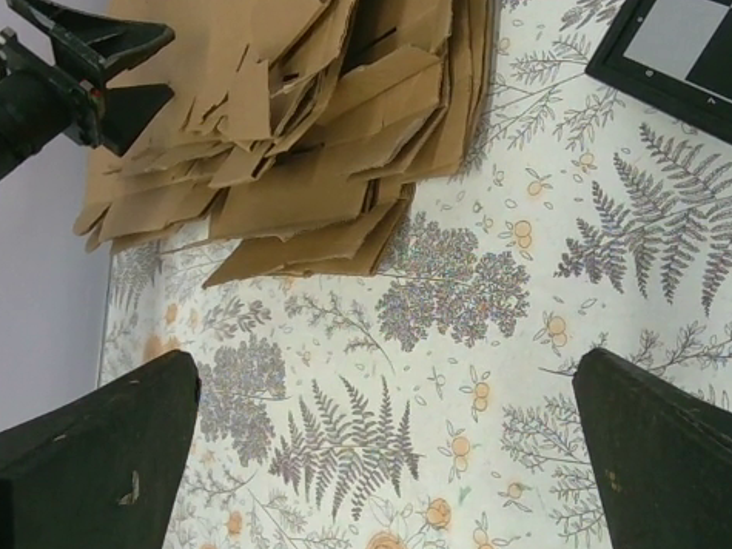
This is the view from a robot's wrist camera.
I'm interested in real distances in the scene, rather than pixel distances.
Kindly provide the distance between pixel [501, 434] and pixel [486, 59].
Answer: About 0.222m
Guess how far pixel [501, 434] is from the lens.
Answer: About 0.373m
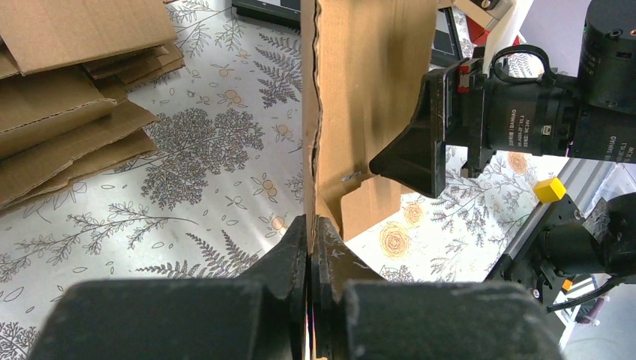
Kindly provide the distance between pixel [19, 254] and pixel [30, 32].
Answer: About 0.143m
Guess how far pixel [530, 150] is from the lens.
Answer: About 0.246m
